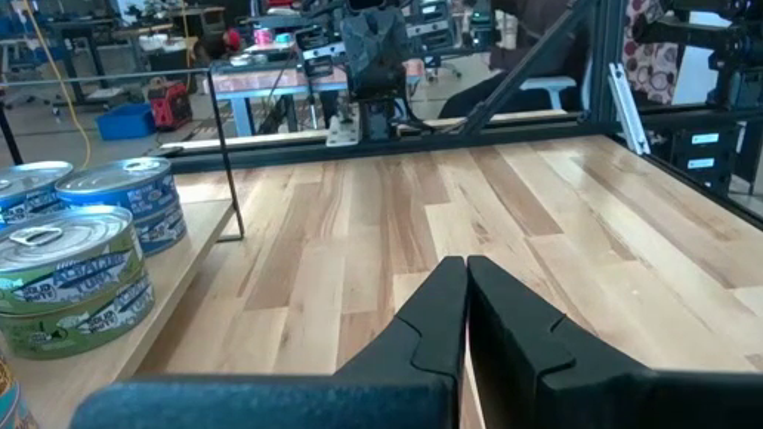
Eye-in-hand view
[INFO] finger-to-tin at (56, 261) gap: 27 cm
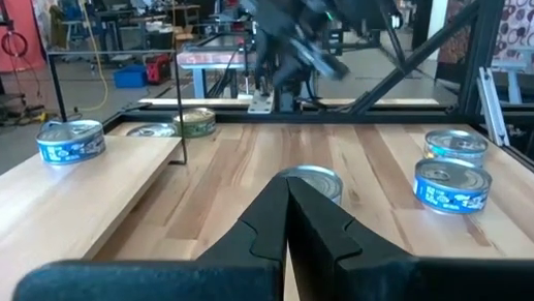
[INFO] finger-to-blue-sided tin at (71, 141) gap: 42 cm
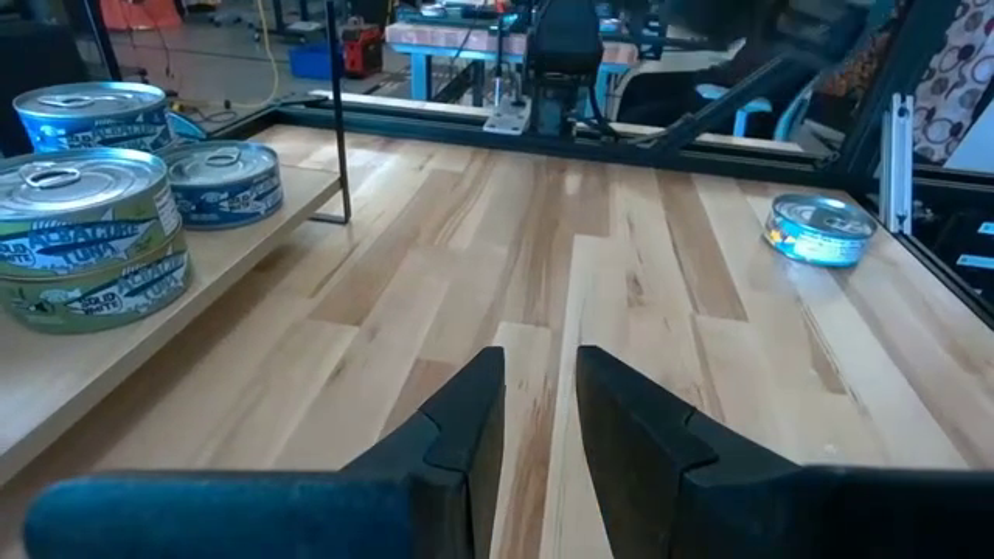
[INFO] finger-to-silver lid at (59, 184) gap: 26 cm
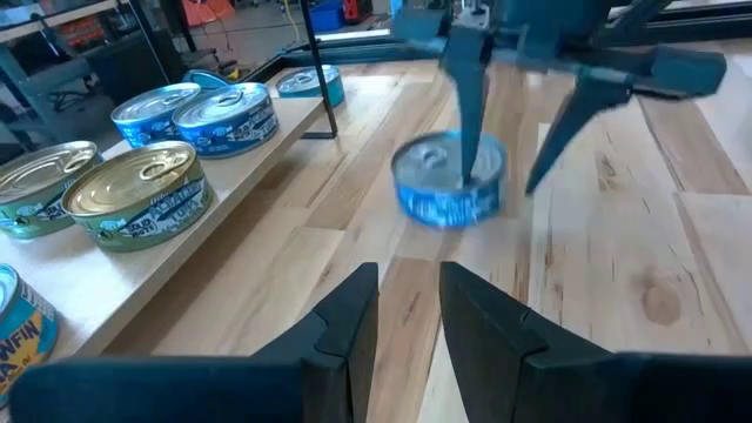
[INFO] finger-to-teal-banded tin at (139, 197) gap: 20 cm
